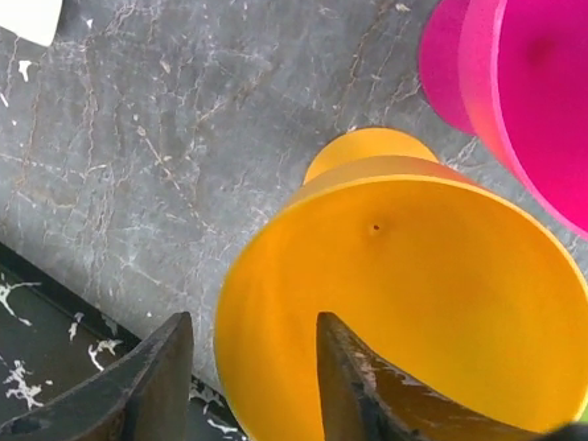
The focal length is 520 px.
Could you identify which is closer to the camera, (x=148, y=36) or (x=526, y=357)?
(x=526, y=357)

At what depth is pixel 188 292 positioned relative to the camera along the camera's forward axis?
299 millimetres

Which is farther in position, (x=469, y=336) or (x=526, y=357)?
(x=469, y=336)

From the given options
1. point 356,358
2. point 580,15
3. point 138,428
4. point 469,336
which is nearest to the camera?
point 138,428

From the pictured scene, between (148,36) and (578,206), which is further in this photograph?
(148,36)

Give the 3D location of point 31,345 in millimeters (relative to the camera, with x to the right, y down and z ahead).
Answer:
(-161, 76, 301)

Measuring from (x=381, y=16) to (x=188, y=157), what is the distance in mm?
118

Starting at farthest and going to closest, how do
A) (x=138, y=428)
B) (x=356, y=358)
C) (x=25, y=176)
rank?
1. (x=25, y=176)
2. (x=356, y=358)
3. (x=138, y=428)

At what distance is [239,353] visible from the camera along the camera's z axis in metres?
0.129

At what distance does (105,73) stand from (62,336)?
0.154m

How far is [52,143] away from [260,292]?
0.196 meters

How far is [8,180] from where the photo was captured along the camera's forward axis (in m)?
0.293

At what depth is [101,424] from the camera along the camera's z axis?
2.69 inches

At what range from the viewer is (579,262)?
0.268 m

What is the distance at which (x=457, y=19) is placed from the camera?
238 millimetres

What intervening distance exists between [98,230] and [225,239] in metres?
0.076

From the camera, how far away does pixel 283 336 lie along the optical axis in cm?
15.9

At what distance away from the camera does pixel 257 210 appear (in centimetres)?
28.1

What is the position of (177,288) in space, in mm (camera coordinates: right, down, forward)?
(-69, 40, 299)

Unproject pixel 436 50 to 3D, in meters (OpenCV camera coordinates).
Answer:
(0.064, -0.076, 0.241)

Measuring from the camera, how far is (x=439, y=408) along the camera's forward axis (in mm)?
79

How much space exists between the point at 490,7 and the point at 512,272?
0.069 m

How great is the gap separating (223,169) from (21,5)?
4.89 inches
